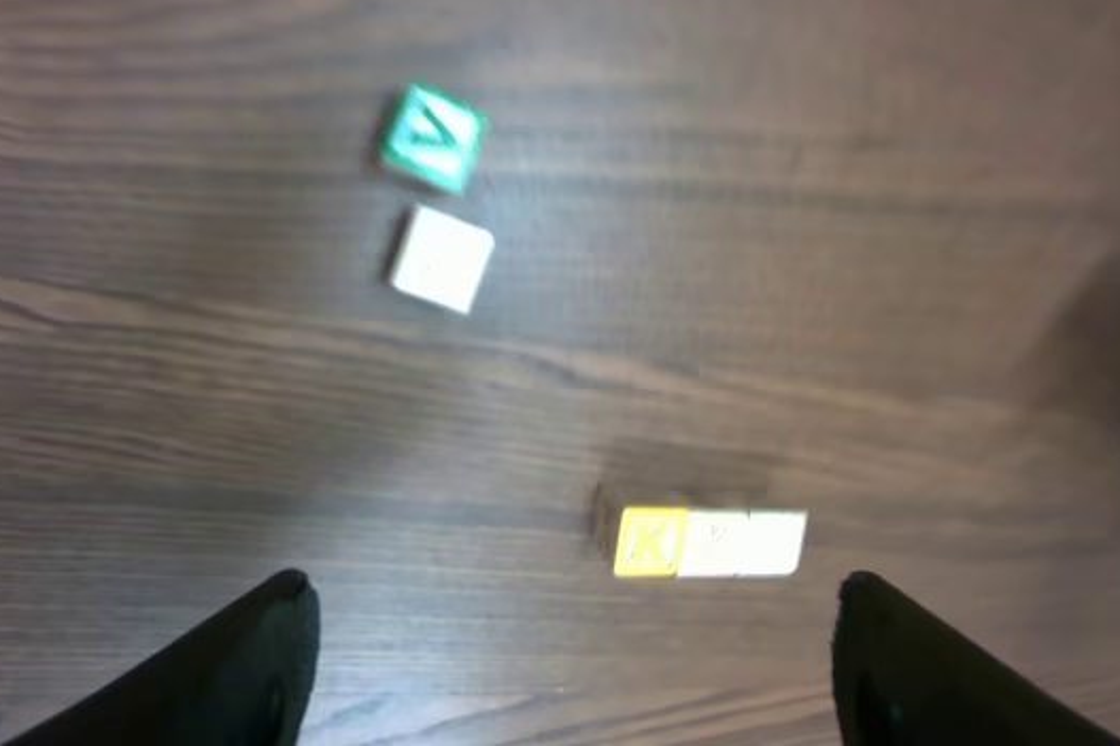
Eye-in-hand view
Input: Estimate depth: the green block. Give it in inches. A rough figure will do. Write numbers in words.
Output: Nine inches
